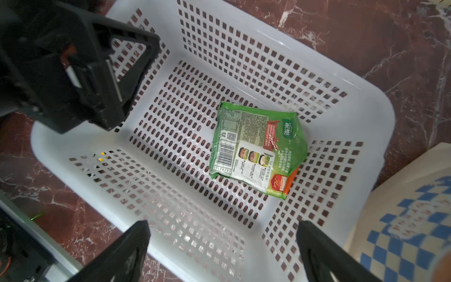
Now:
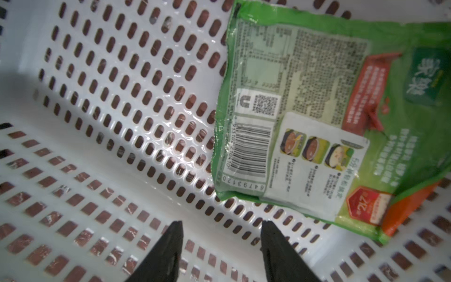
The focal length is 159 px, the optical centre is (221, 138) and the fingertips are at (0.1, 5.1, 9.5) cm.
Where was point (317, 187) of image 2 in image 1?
[256, 174]
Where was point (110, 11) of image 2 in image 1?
[169, 107]
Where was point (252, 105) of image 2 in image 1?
[226, 136]
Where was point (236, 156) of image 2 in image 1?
[220, 157]
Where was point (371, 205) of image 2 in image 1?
[279, 182]
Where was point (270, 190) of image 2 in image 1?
[233, 172]
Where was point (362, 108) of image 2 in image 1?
[270, 140]
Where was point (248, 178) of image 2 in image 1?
[224, 166]
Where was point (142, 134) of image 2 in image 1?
[176, 154]
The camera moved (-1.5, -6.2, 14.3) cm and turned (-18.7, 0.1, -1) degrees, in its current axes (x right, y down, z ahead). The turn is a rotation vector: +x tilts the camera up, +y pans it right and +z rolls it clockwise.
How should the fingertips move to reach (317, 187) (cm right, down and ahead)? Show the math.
In image 1: (256, 174)
Lens distortion: small
Without the rotation = (256, 174) rotated by (18.7, -0.1, 1) degrees = (255, 122)
Parallax in y = 122 - 187 = -65 px
Pixels from centre = 122 - 138 = -16 px
Depth = (focal length * move down - pixels from centre * move ahead) / parallax = (159 * (-6.2) - (-16) * 14.3) / (-65) = (-985.8 - (-228.8)) / (-65) = -757 / (-65) = 11.6 cm
Right of the camera ≈ 7.0 cm
Down from the camera ≈ 3.3 cm
Offset = (right, down, depth) - fingertips = (7.0, 3.3, 11.6) - (0.1, 5.1, 9.5) = (6.9, -1.8, 2.1) cm
Would closing now pinch that exact spot? no
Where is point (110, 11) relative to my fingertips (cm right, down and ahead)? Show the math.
In image 1: (169, 107)
Lens distortion: small
Without the rotation = (169, 107) rotated by (18.7, -0.1, 1) degrees = (163, 46)
Parallax in x = 163 - 110 = 53 px
Pixels from centre = 163 - 221 = -58 px
Depth = (focal length * move right - pixels from centre * move ahead) / parallax = (159 * (-1.5) - (-58) * 14.3) / 53 = (-238.5 - (-829.4)) / 53 = 590.9 / 53 = 11.1 cm
Right of the camera ≈ -7.8 cm
Down from the camera ≈ -8.3 cm
Offset = (right, down, depth) - fingertips = (-7.8, -8.3, 11.1) - (0.1, 5.1, 9.5) = (-7.9, -13.4, 1.6) cm
Would closing now pinch that exact spot? no
